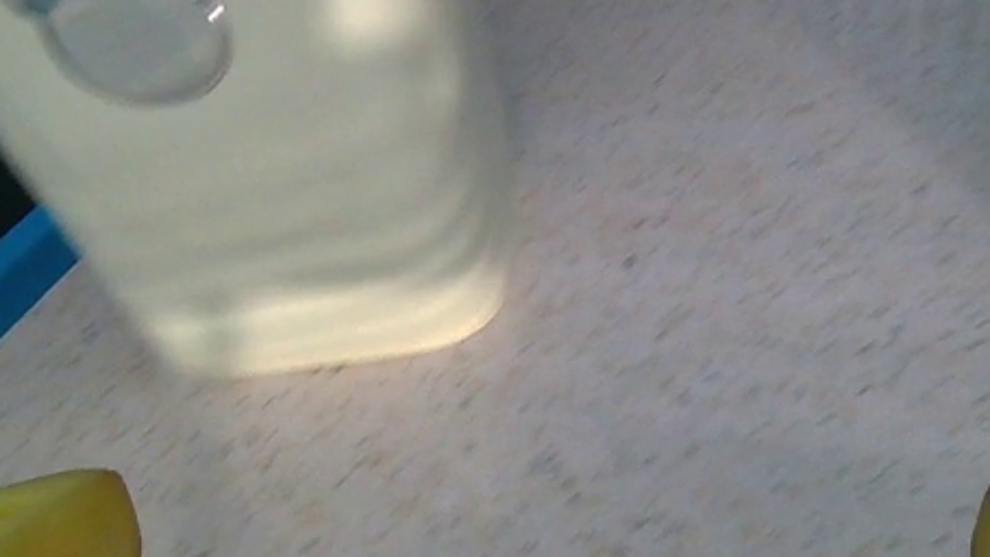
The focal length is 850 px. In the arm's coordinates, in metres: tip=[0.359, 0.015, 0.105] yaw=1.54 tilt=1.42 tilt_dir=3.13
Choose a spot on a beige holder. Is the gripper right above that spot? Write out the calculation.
Beige holder: at (233, 40)
Where the gripper would land: below the image
Gap right in the image ≈ -0.070 m
Gap up in the image ≈ 0.120 m
Image right, in the arm's axes = (cos(yaw), sin(yaw)) = (cos(1.54), sin(1.54)) = (0.031, 1.000)
Image up, in the arm's axes = (-sin(yaw), cos(yaw)) = (-1.000, 0.031)
Move = gap right · image right + gap up · image up = -0.070 · (0.031, 1.000) + 0.120 · (-1.000, 0.031) = (-0.122, -0.066) m
Target = tip + move = (0.359, 0.015) + (-0.122, -0.066) = (0.237, -0.051) m
Length of the move = √((-0.122)² + (-0.066)²) = 0.139 m
Lined up (within 0.02 m)? 0.139 ≥ 0.02, so no
